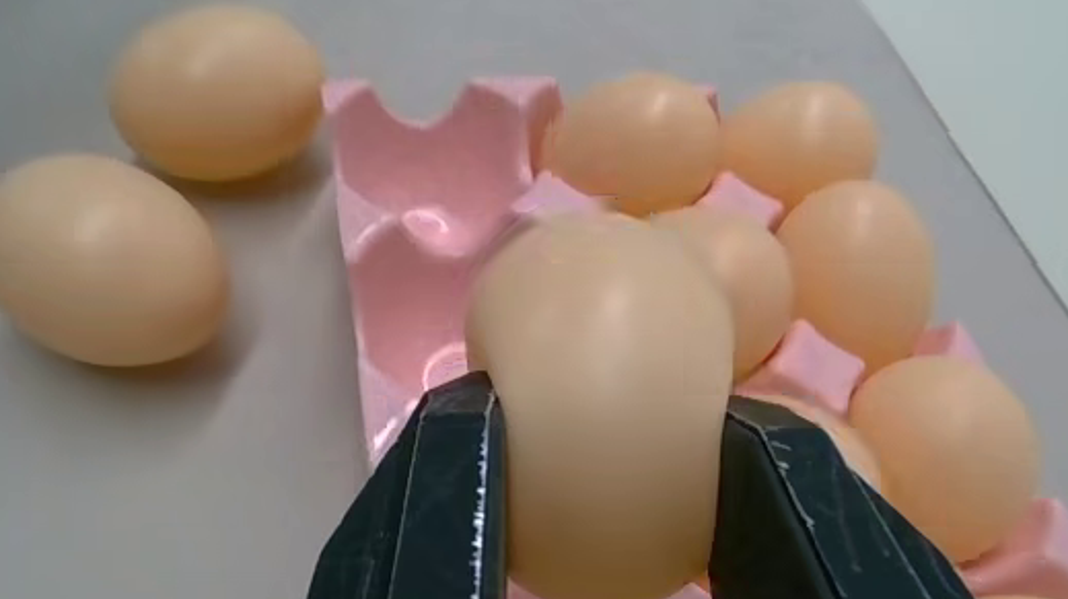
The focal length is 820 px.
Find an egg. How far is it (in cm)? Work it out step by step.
Pixel: (95, 258)
Opposite edges: (100, 157), (100, 363)
Apparent span = 363 − 157 = 206 px
True span ≈ 4.1 cm
Depth = focal length × true span / apparent span = 820 × 4.1 / 206 = 16.3 cm
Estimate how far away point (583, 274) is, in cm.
9.3
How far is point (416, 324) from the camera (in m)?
0.178
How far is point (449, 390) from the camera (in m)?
0.088
